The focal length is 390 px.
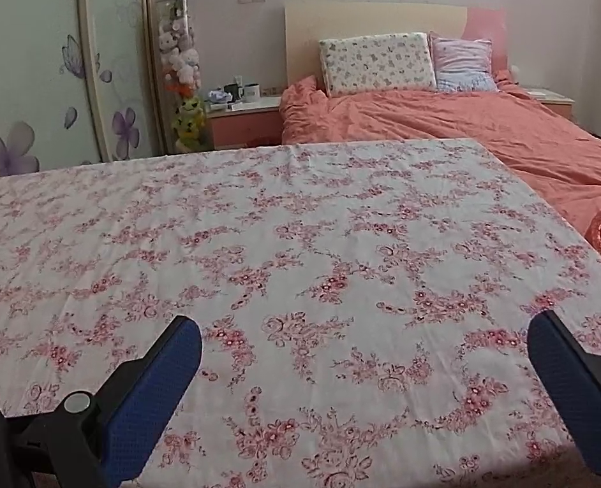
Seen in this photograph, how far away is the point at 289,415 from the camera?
24.0 cm

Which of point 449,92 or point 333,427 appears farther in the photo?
point 449,92

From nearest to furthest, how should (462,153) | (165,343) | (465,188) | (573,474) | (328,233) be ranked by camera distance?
(165,343)
(573,474)
(328,233)
(465,188)
(462,153)

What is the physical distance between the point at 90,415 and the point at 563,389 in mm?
116

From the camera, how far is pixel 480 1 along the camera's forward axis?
6.849ft

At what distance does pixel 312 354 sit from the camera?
28.3 cm

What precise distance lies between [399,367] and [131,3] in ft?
7.882

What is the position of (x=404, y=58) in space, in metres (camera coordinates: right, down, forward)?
(0.586, -1.087, 2.070)

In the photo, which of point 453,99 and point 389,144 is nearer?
point 389,144

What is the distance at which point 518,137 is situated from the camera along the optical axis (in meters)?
1.427

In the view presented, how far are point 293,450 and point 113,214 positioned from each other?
0.412 meters

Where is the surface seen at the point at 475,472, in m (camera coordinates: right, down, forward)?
(0.095, 0.138, 0.187)

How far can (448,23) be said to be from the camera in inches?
82.75

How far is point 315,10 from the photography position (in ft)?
6.819

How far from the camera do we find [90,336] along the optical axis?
30.6cm

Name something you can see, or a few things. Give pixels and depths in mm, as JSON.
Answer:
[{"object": "table", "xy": [272, 275], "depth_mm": 367}]

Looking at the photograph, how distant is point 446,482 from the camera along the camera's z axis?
18.7cm

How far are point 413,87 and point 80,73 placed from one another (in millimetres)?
1782
